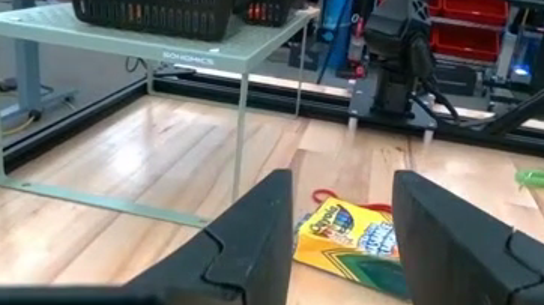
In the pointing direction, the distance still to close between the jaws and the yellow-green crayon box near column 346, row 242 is 0.223 meters.
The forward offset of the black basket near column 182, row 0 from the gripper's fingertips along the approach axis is 0.298 meters.
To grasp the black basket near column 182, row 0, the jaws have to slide left.
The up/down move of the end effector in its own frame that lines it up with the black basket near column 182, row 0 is 0.006 meters up.
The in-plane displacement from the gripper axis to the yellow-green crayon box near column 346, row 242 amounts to 0.024 meters right and 0.169 meters down.
